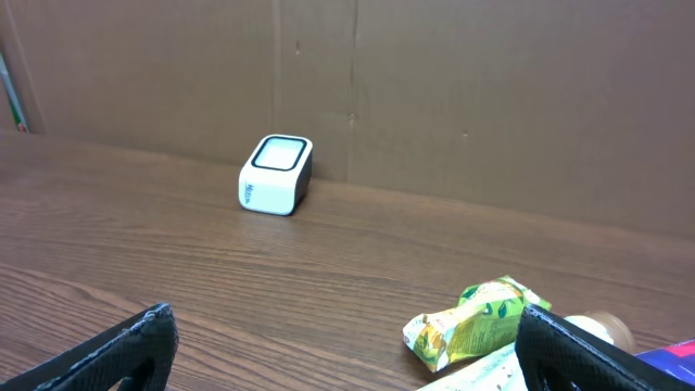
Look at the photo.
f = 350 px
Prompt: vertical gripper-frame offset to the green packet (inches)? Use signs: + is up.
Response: -6.0

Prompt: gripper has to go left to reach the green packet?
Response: No

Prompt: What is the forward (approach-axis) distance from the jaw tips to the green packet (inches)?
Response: 5.7

